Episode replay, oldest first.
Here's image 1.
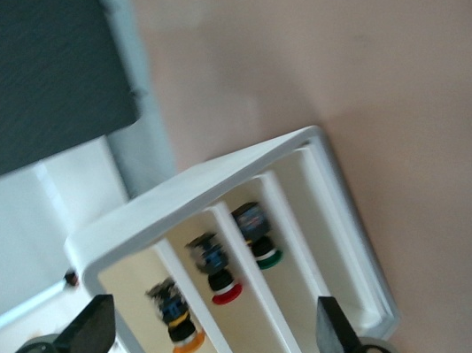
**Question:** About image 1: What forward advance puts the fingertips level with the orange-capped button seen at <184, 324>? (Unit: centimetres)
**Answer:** ~18.9 centimetres

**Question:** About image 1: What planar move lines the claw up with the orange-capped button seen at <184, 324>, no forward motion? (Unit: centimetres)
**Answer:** Left: 4.6 centimetres, then down: 10.2 centimetres

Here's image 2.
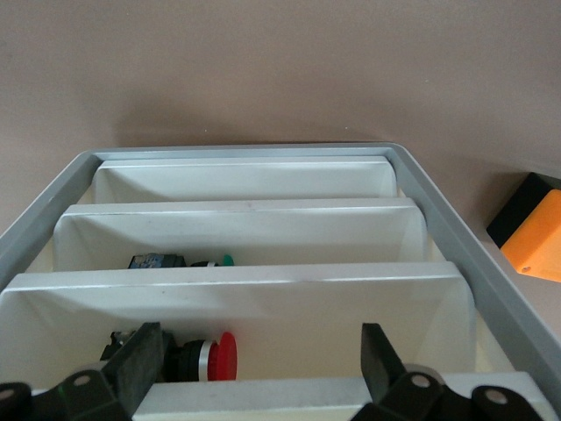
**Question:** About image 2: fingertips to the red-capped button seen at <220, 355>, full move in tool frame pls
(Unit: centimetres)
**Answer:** Left: 2.8 centimetres, then down: 2.7 centimetres, then forward: 3.8 centimetres

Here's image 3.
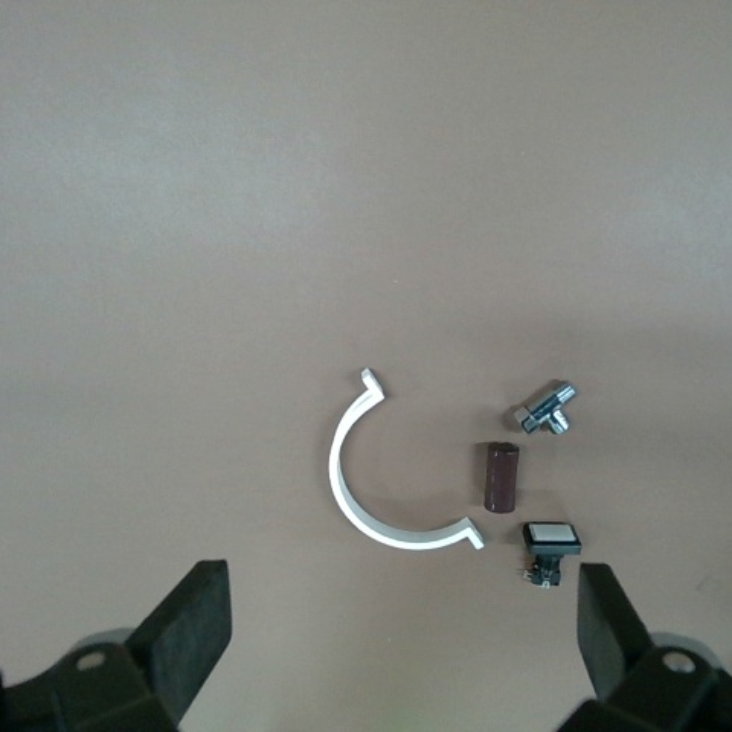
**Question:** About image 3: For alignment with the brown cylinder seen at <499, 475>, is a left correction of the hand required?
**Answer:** No

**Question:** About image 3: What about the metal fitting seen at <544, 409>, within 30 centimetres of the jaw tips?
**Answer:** No

